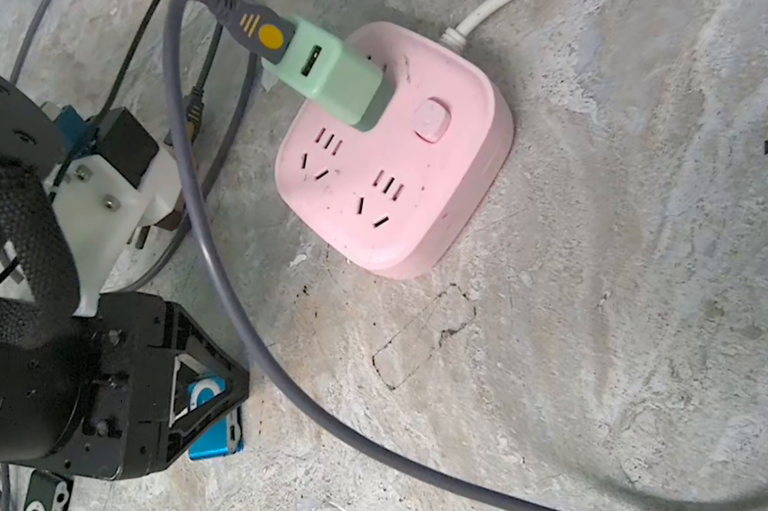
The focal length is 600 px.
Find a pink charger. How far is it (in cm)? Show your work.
Pixel: (388, 188)
Edges: (333, 246), (456, 54)
Span in the image = √((456 − 333)² + (246 − 54)²) = 228 px
Actual span ≈ 9.8 cm
Distance = focal length × actual span / span in the image = 600 × 9.8 / 228 = 25.8 cm
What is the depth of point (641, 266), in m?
0.238
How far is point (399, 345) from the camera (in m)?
0.282
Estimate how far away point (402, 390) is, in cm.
27.6
